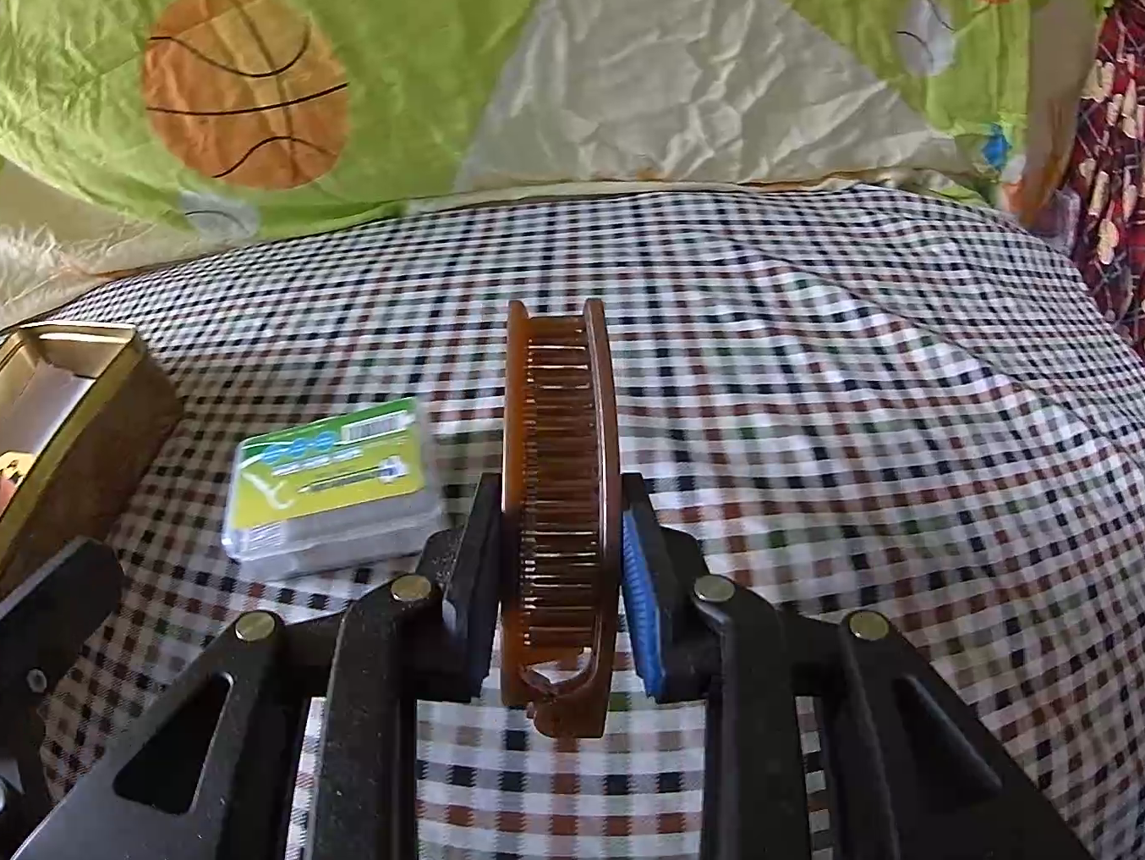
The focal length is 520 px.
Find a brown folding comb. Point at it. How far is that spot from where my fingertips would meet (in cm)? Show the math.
Where the fingertips would meet: at (560, 497), depth ~ 12.9 cm
Brown folding comb: at (561, 460), depth ~ 10.7 cm
Forward = object depth - fingertip depth = 10.7 - 12.9 = -2.2 cm
Right of the fingertips ~ 0.0 cm
Down from the fingertips ~ -1.4 cm
Distance = sqrt(forward**2 + right**2 + down**2) = sqrt((-2.2)**2 + 0.0**2 + (-1.4)**2) = 2.6 cm
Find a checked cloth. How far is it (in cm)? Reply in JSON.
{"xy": [881, 399], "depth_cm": 18.9}
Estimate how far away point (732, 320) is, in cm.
23.8
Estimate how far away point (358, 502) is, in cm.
14.6
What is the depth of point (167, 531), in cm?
16.3
